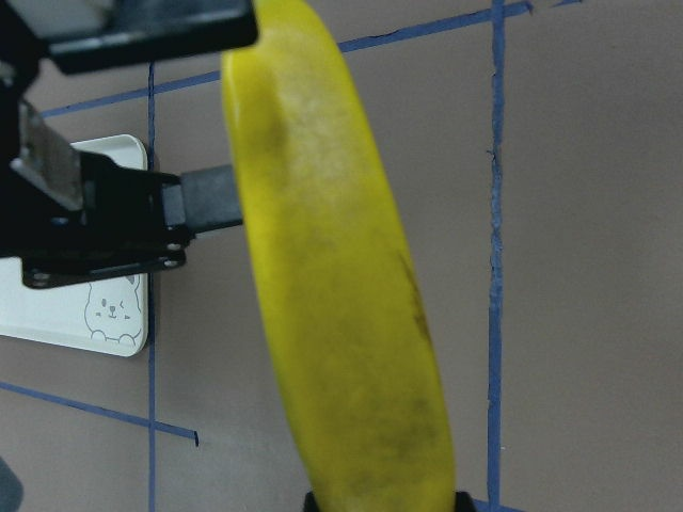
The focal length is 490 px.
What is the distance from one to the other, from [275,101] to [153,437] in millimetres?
563

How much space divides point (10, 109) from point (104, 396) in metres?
0.581

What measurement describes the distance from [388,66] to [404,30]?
3.3cm

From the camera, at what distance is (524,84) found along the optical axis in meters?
0.382

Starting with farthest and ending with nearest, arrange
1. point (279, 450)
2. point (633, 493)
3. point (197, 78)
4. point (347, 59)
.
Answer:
1. point (197, 78)
2. point (279, 450)
3. point (347, 59)
4. point (633, 493)

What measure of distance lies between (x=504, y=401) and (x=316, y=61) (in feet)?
1.093

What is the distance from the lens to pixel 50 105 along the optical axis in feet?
2.240

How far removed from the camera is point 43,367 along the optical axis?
2.285 ft

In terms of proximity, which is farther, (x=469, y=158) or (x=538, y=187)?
(x=469, y=158)

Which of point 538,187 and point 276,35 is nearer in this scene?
point 276,35

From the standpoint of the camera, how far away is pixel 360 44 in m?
0.450

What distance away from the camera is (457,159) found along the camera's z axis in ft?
1.340

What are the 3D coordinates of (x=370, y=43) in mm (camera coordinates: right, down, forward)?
(25, -191, 445)

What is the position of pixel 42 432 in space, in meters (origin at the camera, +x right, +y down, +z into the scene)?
(-0.429, 0.255, 0.701)

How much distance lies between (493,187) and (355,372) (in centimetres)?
30.5

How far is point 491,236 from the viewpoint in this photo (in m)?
0.396

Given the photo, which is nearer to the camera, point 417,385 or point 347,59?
point 417,385

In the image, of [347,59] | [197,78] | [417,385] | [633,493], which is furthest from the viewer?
[197,78]

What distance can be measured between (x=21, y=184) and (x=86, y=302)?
1.752 ft

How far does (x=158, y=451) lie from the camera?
586 mm

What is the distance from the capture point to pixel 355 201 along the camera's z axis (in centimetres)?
13.2

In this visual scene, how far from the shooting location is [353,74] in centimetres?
45.4

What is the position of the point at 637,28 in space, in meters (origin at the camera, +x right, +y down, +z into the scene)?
(0.207, -0.159, 0.345)
